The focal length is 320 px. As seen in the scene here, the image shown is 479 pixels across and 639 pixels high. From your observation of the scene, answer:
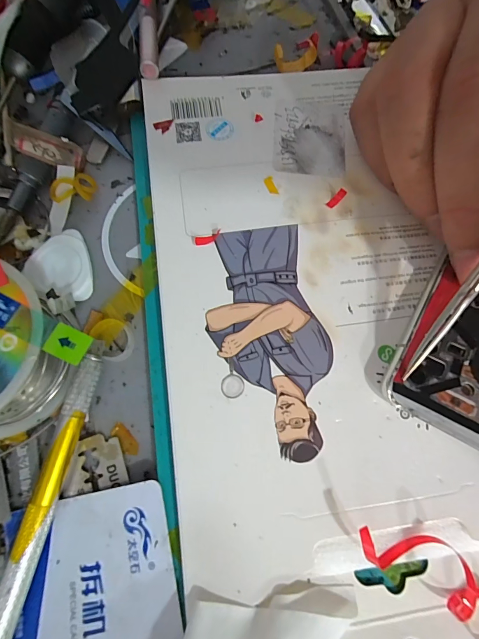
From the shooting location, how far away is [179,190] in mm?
124

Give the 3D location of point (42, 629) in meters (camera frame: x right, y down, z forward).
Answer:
(-0.058, 0.090, 0.092)

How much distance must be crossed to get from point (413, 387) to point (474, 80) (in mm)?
84

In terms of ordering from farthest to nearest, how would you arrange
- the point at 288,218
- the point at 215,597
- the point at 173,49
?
the point at 173,49 → the point at 288,218 → the point at 215,597

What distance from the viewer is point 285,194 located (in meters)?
0.12

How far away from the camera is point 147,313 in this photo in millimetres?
118

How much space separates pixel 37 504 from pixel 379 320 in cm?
12.6

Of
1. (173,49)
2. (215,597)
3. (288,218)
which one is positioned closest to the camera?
(215,597)

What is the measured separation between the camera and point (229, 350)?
107mm

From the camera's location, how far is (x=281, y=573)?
0.09 m

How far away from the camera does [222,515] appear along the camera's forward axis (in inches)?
3.67

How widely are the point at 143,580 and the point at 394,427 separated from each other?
0.293 feet

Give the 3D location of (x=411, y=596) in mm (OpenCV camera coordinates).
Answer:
(49, 79, 90)

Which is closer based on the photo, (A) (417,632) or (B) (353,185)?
(A) (417,632)

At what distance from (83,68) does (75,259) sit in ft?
0.29

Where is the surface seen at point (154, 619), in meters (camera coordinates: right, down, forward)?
(-0.024, 0.086, 0.090)

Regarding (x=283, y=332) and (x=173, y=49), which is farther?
(x=173, y=49)

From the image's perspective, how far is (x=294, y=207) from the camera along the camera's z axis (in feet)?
0.40

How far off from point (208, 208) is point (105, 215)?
47 millimetres

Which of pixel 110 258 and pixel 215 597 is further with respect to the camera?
pixel 110 258

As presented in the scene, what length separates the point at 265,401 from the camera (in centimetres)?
10.2

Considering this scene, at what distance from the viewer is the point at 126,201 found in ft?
0.45

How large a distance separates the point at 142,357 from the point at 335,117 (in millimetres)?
130
